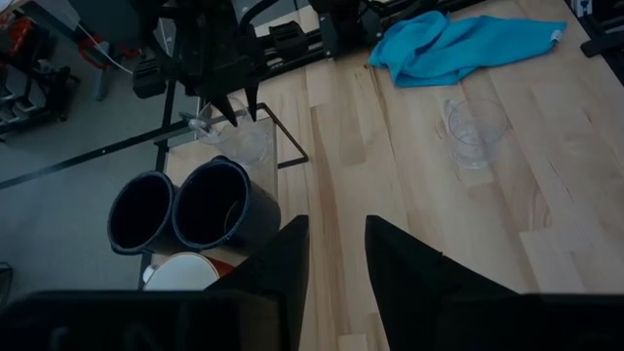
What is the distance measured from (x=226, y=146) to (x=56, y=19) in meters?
3.12

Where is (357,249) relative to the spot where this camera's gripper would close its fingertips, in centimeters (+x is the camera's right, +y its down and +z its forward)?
(5.9, 9.3, 39.3)

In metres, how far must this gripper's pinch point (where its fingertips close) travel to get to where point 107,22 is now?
0.23

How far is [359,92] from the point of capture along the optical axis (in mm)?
628

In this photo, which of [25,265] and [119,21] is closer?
[119,21]

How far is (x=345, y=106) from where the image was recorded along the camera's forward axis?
62.6cm

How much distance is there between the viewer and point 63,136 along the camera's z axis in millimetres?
2681

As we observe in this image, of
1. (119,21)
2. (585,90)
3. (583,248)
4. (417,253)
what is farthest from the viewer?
(585,90)

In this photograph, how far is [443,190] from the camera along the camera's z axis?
49.2cm

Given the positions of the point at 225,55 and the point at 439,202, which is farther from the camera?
the point at 439,202

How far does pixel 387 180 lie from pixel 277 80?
36.3 cm

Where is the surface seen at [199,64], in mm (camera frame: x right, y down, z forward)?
(-107, -106, 292)

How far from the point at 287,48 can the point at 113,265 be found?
2101mm

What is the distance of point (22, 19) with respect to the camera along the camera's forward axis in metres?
3.25

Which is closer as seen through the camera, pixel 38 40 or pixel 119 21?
pixel 119 21

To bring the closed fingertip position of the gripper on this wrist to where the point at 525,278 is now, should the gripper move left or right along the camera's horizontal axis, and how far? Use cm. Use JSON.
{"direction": "right", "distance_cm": 26.8}

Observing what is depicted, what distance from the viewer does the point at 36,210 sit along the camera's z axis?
2403mm

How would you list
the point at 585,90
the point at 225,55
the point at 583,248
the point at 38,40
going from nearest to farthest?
the point at 225,55 → the point at 583,248 → the point at 585,90 → the point at 38,40

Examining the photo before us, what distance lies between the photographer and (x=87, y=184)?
231.4cm

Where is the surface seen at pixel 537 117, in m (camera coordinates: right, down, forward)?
(0.347, -0.095, 0.486)

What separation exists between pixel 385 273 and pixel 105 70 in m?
3.46

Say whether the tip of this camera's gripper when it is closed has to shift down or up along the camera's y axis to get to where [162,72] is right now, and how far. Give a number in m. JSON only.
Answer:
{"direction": "up", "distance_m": 0.121}

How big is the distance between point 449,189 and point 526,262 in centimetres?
13.9

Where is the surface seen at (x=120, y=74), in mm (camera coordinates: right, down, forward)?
(-1695, -909, 2738)

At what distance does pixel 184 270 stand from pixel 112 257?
204.7 centimetres

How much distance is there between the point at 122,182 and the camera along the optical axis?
2182 mm

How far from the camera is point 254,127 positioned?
45.2cm
